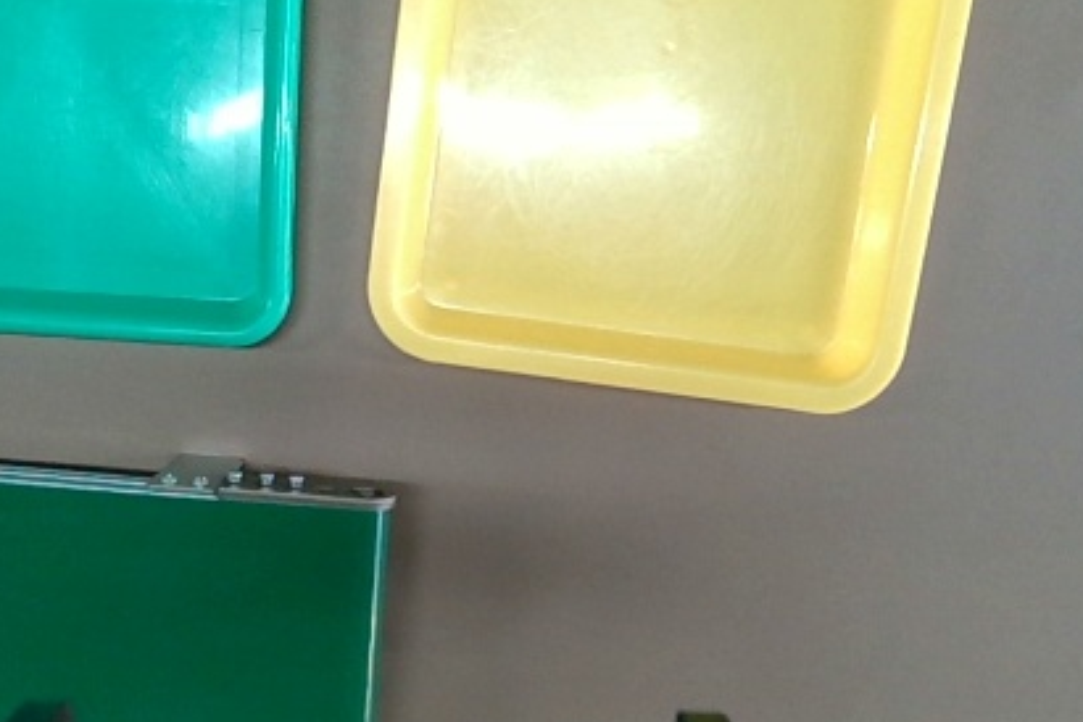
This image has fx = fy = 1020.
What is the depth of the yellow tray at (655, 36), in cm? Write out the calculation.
Actual size ≈ 26.5 cm
Edge pixels: (400, 6), (958, 73)
Apparent size = √((958 - 400)² + (73 - 6)²) = 562 px
Distance from the camera = focal length × actual size / apparent size = 1020 × 26.5 / 562 = 48.1 cm
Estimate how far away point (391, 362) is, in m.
0.532
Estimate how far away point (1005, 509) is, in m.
0.534
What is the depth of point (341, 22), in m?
0.508
